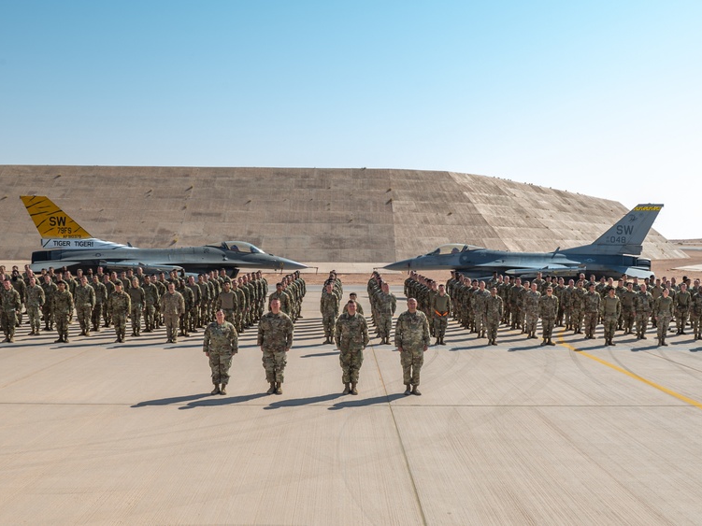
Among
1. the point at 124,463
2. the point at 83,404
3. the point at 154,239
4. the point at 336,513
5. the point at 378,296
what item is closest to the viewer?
the point at 336,513

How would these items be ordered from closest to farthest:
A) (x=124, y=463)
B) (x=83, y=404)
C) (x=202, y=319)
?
(x=124, y=463), (x=83, y=404), (x=202, y=319)

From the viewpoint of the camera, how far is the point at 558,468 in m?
5.95

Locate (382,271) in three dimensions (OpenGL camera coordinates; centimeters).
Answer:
(247, -65, -4373)

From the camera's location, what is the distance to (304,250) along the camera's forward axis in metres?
46.5

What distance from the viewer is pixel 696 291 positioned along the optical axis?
15.0 meters

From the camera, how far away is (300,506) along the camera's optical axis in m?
5.06

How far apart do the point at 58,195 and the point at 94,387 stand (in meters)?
49.7

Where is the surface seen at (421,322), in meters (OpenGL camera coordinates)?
(1.13, -0.96, -9.09)

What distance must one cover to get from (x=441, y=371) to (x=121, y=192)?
163 feet

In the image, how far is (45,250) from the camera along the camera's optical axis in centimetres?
2745

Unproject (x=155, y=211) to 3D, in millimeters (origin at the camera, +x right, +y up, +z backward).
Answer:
(-17363, 4574, -51063)

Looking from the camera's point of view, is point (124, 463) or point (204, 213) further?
point (204, 213)

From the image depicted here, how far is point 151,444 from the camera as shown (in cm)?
662

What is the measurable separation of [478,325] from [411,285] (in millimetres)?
5306

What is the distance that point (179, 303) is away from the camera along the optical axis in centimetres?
1355

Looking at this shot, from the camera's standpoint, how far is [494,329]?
44.9 feet

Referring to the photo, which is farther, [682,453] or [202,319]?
[202,319]

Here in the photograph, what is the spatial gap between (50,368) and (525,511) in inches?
359

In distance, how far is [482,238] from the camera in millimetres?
48298

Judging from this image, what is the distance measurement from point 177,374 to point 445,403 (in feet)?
16.1

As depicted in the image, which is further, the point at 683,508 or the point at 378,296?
the point at 378,296

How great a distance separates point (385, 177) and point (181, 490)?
5311 cm
